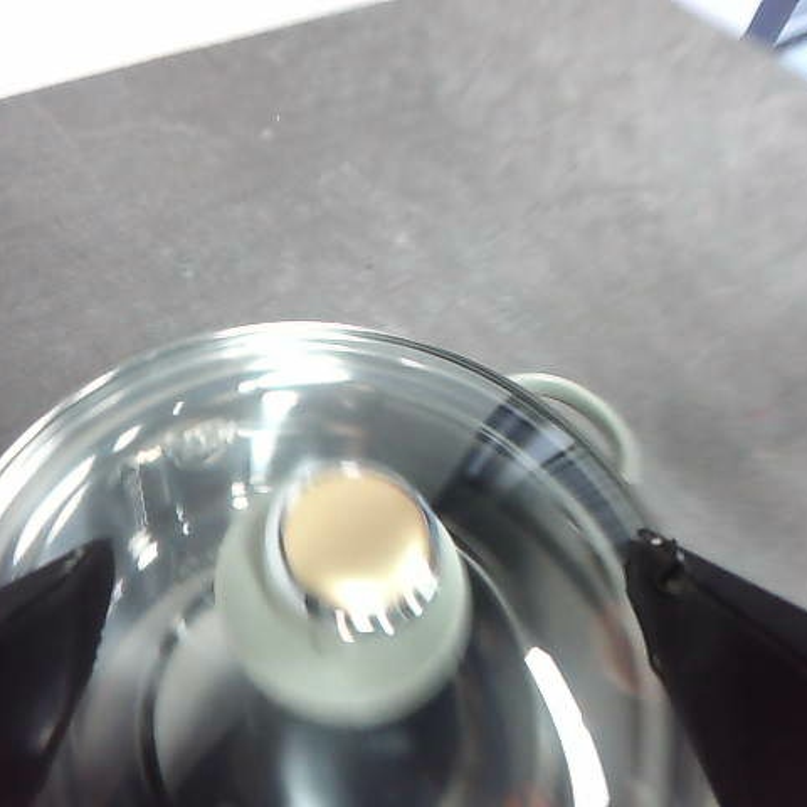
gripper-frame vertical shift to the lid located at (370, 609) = 42 millimeters down
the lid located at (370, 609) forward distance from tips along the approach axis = 45 millimeters
